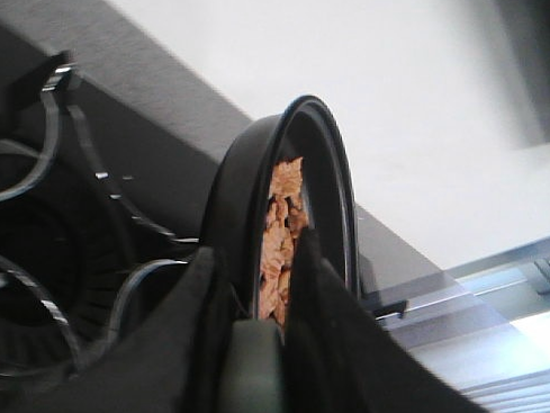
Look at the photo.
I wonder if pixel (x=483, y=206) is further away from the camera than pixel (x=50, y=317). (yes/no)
Yes
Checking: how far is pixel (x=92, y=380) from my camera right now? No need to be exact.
7cm
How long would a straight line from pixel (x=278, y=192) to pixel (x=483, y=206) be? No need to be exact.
78cm
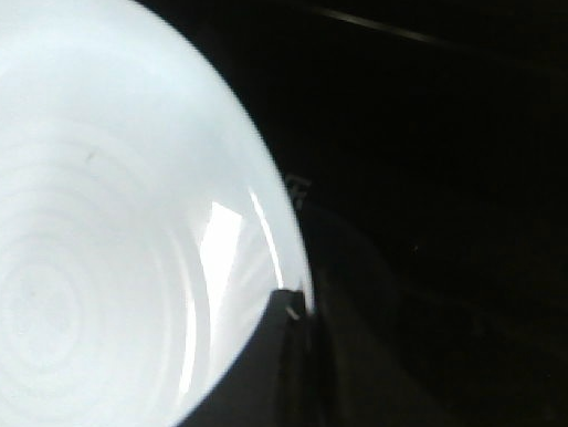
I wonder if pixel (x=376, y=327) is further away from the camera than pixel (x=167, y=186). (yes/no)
Yes
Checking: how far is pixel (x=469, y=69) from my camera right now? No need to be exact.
25cm
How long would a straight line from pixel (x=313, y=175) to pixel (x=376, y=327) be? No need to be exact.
8cm
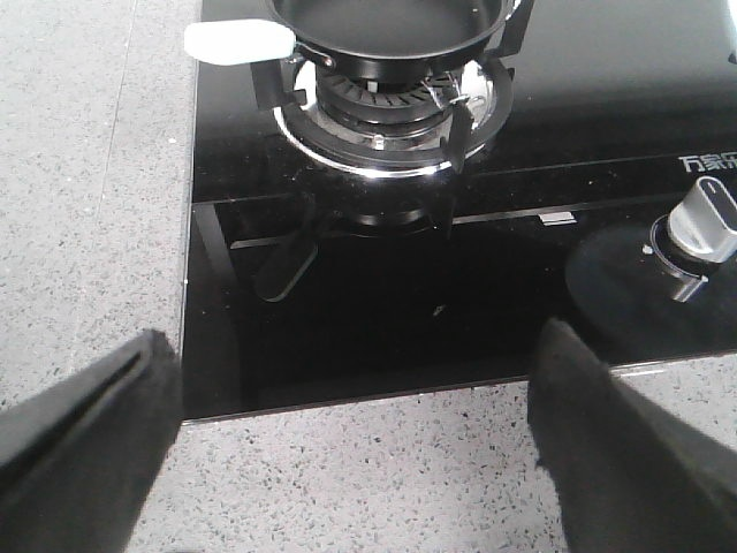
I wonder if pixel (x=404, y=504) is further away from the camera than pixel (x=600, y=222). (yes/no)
No
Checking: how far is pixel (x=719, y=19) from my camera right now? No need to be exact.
51cm
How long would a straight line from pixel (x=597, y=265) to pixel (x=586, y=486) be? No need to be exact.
28cm
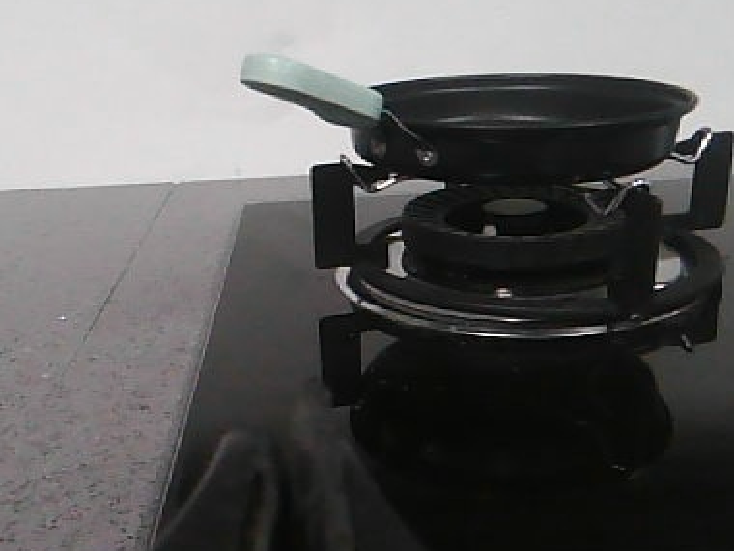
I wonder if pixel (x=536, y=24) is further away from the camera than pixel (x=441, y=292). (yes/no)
Yes
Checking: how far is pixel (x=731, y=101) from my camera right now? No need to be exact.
74cm
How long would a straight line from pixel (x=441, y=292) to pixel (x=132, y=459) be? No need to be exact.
16cm
